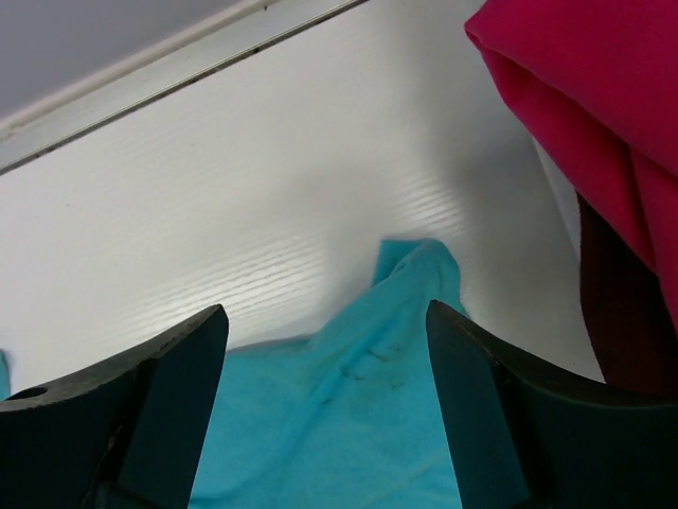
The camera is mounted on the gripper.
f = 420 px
### my fingertips and the metal rail at (160, 80), less than 40 centimetres apart? True or false?
True.

### left or right for the turquoise cloth at (350, 425)
Right.

### Looking at this photo, what's the depth of the turquoise cloth at (350, 425)? In cm, please.
26.5 centimetres.

